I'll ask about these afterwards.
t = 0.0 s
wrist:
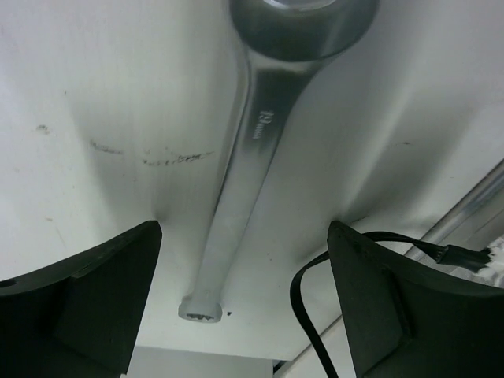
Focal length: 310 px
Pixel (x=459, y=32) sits eighty-one millimetres from the camera.
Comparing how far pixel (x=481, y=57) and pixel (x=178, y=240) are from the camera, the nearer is pixel (x=481, y=57).
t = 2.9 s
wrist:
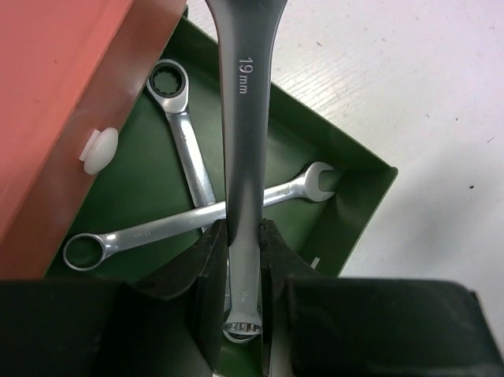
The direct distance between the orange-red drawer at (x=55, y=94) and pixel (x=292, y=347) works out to one hundred four millimetres.
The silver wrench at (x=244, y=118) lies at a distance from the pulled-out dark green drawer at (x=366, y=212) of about one hundred forty-four millimetres.
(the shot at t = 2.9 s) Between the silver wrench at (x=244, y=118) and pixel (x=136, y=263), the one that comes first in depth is the silver wrench at (x=244, y=118).
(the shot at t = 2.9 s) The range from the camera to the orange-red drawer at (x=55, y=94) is ninety-six millimetres.
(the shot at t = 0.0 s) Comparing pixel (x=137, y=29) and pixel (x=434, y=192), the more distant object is pixel (x=434, y=192).
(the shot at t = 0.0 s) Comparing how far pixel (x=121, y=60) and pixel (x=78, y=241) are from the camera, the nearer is pixel (x=121, y=60).
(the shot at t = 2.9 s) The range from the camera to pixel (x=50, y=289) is thirty-four millimetres.
